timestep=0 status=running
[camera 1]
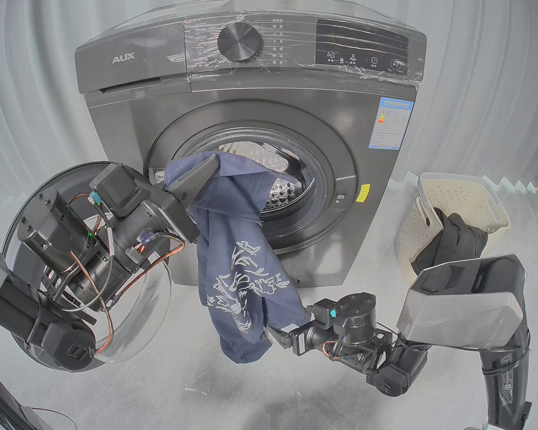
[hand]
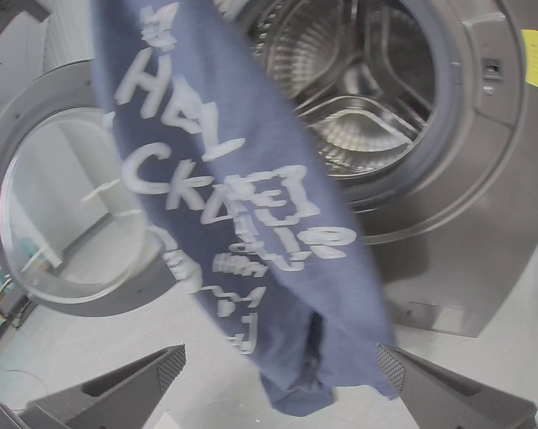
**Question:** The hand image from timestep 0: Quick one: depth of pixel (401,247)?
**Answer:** 10.2 inches.

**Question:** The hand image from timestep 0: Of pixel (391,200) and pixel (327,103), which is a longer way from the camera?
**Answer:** Pixel (327,103).

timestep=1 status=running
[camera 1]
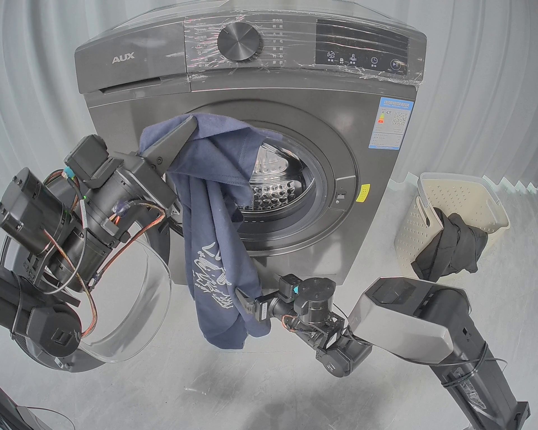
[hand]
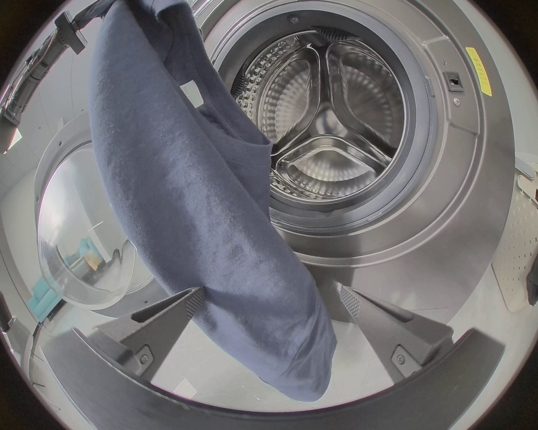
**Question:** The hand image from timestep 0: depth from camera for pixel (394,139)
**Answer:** 17.5 inches.

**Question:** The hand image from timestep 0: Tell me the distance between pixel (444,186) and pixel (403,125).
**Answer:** 11.9 inches.

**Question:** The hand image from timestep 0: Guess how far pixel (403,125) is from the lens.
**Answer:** 16.1 inches.

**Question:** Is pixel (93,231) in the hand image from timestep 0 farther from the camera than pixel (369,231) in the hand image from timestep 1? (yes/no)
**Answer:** Yes.

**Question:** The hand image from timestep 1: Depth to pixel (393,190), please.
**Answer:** 5.2 inches.

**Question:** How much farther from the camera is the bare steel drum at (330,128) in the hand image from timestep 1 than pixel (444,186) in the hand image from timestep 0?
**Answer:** 6.9 inches.

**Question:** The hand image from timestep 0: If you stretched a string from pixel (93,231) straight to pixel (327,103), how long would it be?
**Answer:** 22.5 inches.

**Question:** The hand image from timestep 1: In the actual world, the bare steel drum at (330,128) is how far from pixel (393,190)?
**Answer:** 12.7 inches.

